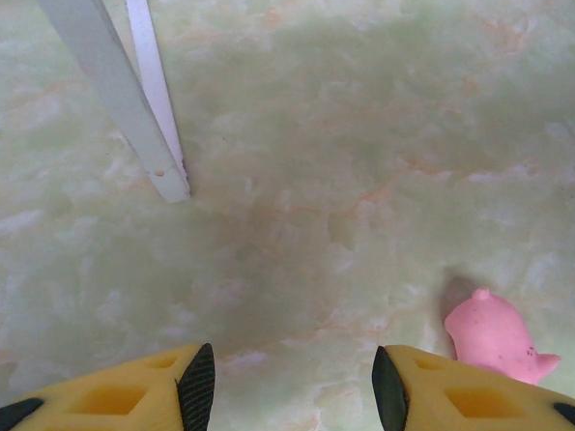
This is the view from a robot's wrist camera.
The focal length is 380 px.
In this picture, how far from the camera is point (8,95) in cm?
Roughly 19.4 cm.

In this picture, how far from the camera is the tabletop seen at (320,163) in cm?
Roughly 19.7 cm.

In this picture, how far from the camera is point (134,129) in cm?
Roughly 12.2 cm.

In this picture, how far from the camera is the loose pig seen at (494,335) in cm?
Roughly 15.1 cm.

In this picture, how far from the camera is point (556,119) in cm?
Roughly 21.8 cm.

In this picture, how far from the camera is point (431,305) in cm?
Roughly 17.8 cm.

